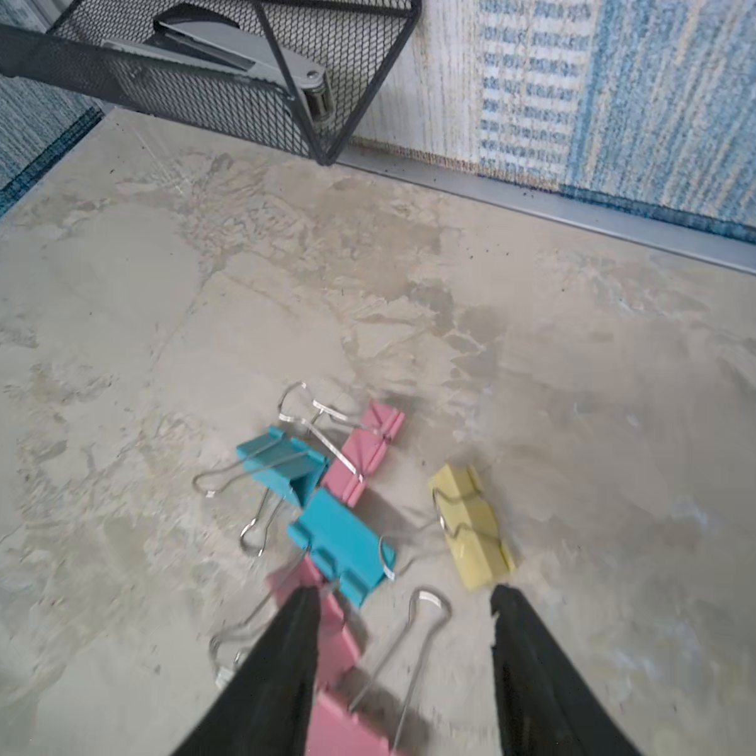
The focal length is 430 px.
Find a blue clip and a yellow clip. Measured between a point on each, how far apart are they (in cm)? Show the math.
Blue clip: at (326, 531), depth ~ 21.1 cm
Yellow clip: at (464, 510), depth ~ 19.7 cm
Gap in the image plane ~ 6.8 cm
Depth gap = 21.1 - 19.7 = 1.4 cm
Total distance = sqrt(gap in the image plane**2 + depth gap**2) = sqrt(6.8**2 + 1.4**2) = 6.9 cm
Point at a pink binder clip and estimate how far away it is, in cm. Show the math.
Location: (368, 442)
Edge pixels: (335, 496), (390, 407)
Size in pixels = sqrt((390 - 335)**2 + (496 - 407)**2) = 105 px
Physical size ~ 5.2 cm
Depth = focal length * physical size / size in pixels = 430 * 5.2 / 105 = 21.3 cm
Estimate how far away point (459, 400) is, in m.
0.25
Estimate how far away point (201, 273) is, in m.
0.33
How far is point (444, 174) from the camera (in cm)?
33.1
